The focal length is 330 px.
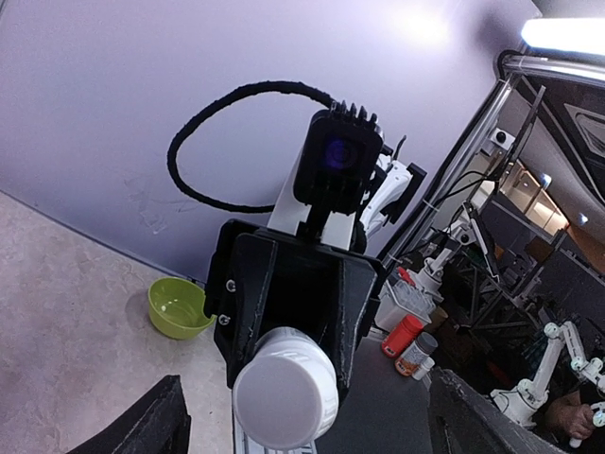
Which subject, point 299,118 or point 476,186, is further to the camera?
point 476,186

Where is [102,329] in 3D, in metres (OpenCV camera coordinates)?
(-0.288, 0.146, 0.404)

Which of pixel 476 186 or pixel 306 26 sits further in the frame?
pixel 476 186

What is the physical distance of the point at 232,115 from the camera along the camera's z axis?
22.61 inches

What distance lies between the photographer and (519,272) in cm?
326.9

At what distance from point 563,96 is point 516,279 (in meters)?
2.08

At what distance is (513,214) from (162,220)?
14.002ft

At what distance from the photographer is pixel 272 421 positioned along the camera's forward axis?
8.3cm

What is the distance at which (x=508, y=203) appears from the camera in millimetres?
3900

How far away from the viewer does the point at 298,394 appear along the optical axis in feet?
0.27

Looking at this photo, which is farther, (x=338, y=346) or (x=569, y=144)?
(x=569, y=144)

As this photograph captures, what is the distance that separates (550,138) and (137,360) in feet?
15.07

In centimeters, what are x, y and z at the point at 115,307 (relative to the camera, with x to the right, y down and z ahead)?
(-29.2, 12.5, 45.4)

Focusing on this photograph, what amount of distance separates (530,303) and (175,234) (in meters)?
3.22

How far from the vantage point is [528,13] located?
53.8cm

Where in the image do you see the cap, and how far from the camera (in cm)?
[285,387], 8.5 cm

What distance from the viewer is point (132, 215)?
2.041 feet

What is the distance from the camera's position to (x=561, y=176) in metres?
3.29
